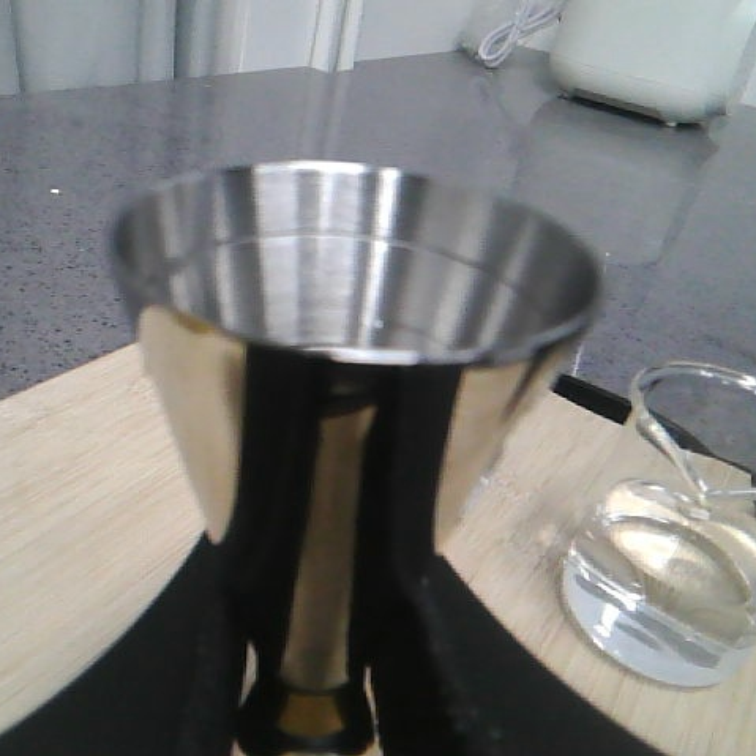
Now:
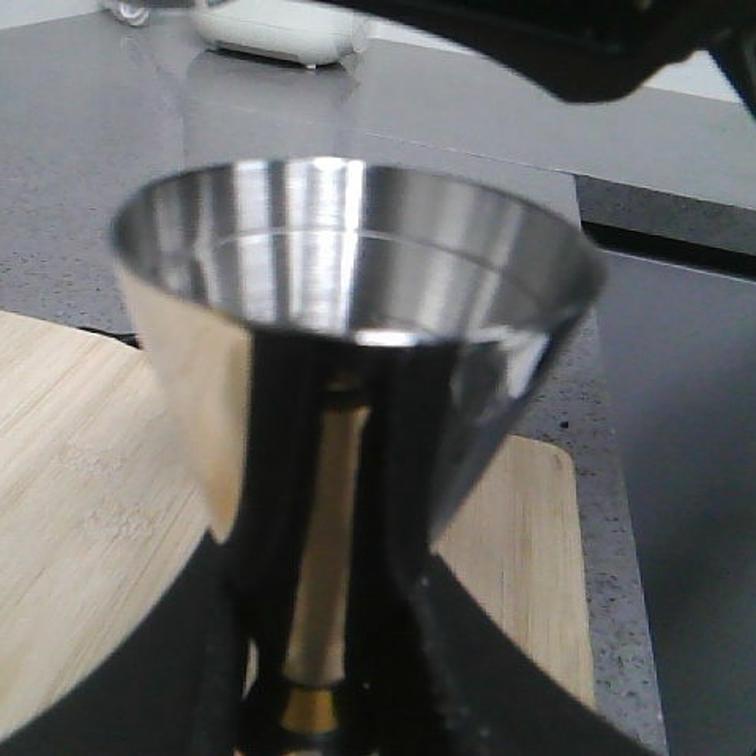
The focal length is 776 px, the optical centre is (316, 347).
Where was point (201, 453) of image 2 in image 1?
moved
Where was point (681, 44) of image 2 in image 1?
moved
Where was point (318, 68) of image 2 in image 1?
[678, 126]
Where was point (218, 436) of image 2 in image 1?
moved
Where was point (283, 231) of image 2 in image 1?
moved
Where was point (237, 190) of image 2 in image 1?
moved
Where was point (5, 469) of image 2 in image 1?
hidden
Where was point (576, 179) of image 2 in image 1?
out of view
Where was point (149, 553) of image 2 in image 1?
[557, 588]
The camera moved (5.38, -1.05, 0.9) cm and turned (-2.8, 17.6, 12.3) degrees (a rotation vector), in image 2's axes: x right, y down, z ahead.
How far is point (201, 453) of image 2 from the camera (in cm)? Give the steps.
Same point in image 1: it moved, so can't triangulate
Depth by eye ≈ 7.7 cm
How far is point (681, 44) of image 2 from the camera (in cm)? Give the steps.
Same point in image 1: it moved, so can't triangulate
Depth by eye ≈ 9.8 cm
